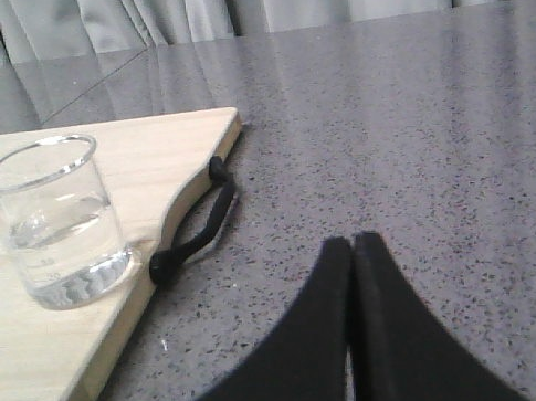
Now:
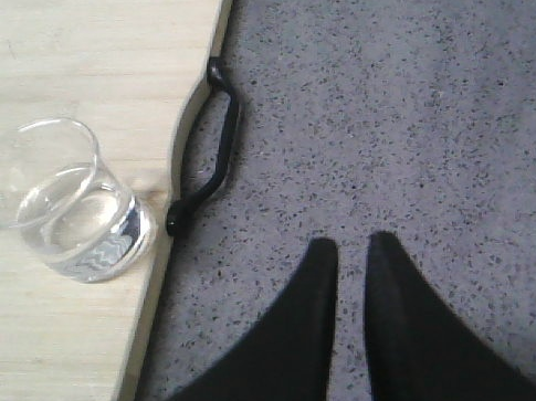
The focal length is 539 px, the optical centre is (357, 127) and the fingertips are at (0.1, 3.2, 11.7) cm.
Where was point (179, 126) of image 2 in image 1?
[176, 199]
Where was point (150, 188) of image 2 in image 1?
[141, 238]
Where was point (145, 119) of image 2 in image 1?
[146, 196]
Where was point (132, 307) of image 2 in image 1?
[100, 324]
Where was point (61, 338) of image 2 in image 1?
[21, 354]
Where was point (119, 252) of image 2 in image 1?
[96, 278]
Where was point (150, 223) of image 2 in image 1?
[134, 262]
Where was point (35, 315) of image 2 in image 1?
[1, 339]
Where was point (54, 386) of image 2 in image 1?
[3, 393]
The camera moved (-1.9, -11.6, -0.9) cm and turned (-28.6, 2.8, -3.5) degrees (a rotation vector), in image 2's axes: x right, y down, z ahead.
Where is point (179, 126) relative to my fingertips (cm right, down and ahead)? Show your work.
Match in image 1: (176, 199)
Lens distortion: small
Without the rotation = (176, 199) rotated by (28.6, -2.8, 3.5) degrees = (137, -95)
Parallax in y = -95 - 126 = -221 px
Pixels from centre = -95 - 127 = -222 px
Depth = (focal length * move down - pixels from centre * move ahead) / parallax = (539 * (-11.6) - (-222) * (-0.9)) / (-221) = (-6252.4 - 199.8) / (-221) = -6452.2 / (-221) = 29.2 cm
Right of the camera = (x - centre x) * depth / focal length = (179 - 357) * 29.2 / 539 = -9.6 cm
Down from the camera = (y - centre y) * depth / focal length = (126 - 127) * 29.2 / 539 = -0.1 cm
From the fingertips = (right, down, depth) - fingertips = (-9.6, -0.1, 29.2) - (0.1, 3.2, 11.7) = (-9.7, -3.3, 17.5) cm
Between the fingers? no
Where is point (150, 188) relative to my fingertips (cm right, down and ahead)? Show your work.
Match in image 1: (141, 238)
Lens distortion: small
Without the rotation = (141, 238) rotated by (28.6, -2.8, 3.5) degrees = (104, -53)
Parallax in y = -53 - 188 = -241 px
Pixels from centre = -53 - 127 = -180 px
Depth = (focal length * move down - pixels from centre * move ahead) / parallax = (539 * (-11.6) - (-180) * (-0.9)) / (-241) = (-6252.4 - 162) / (-241) = -6414.4 / (-241) = 26.6 cm
Right of the camera = (x - centre x) * depth / focal length = (150 - 357) * 26.6 / 539 = -10.2 cm
Down from the camera = (y - centre y) * depth / focal length = (188 - 127) * 26.6 / 539 = 3.0 cm
From the fingertips = (right, down, depth) - fingertips = (-10.2, 3.0, 26.6) - (0.1, 3.2, 11.7) = (-10.3, -0.2, 14.9) cm
Between the fingers? no
